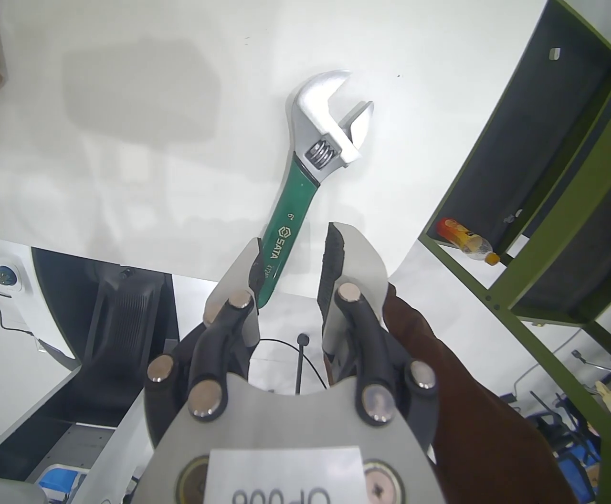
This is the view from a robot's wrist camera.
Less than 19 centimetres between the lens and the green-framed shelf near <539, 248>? Nope.
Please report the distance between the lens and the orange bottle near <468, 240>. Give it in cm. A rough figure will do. 65
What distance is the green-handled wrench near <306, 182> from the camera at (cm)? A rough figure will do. 12
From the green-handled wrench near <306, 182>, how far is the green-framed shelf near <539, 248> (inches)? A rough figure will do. 21
